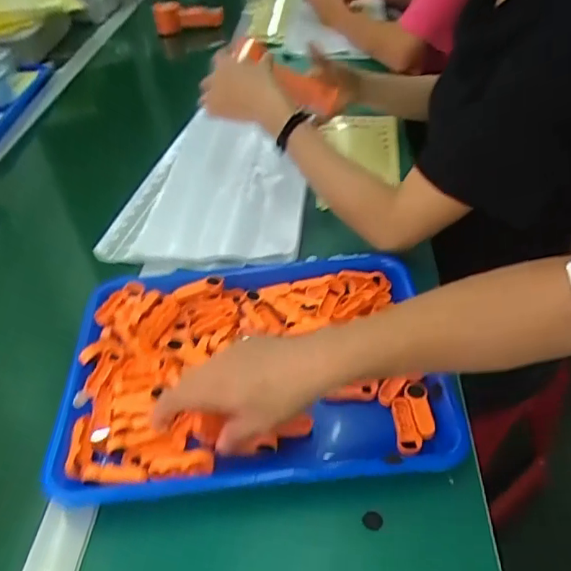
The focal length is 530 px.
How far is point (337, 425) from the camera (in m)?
0.470
